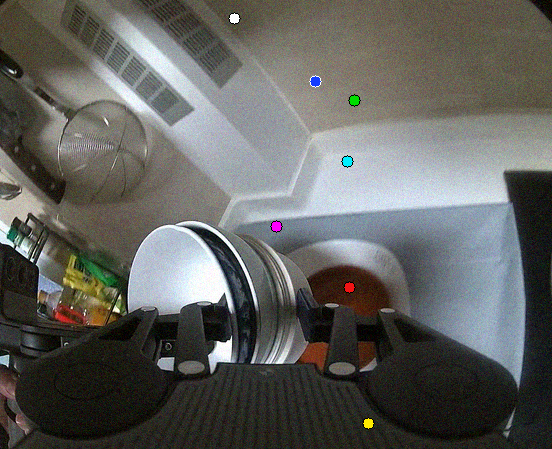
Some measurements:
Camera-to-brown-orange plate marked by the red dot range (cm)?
~32.7 centimetres
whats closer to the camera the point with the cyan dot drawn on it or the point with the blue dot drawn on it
The point with the blue dot drawn on it
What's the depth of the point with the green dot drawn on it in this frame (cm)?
~39.0 centimetres
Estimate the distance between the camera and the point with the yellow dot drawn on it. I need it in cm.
~3.8 centimetres
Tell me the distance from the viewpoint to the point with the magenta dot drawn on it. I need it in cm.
~48.5 centimetres
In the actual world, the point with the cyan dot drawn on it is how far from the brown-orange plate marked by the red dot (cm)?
~26.8 centimetres
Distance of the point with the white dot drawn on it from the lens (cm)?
~31.1 centimetres
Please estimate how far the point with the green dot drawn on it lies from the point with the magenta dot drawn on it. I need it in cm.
~27.4 centimetres
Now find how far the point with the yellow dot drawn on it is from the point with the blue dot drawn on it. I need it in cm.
~46.1 centimetres
